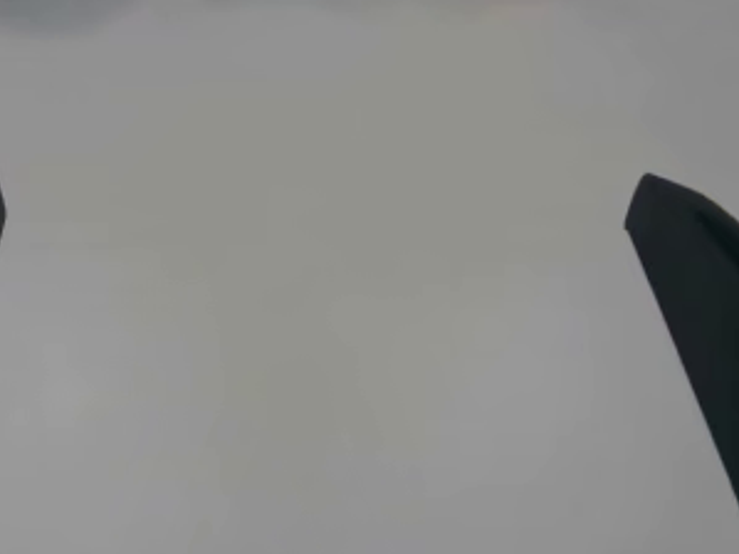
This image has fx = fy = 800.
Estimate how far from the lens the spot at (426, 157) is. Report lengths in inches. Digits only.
14.4
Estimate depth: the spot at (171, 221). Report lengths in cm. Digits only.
32.1
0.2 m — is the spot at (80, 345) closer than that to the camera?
No
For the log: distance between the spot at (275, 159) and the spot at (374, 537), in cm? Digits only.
17.6
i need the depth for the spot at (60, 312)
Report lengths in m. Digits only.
0.282
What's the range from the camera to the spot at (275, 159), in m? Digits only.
0.353
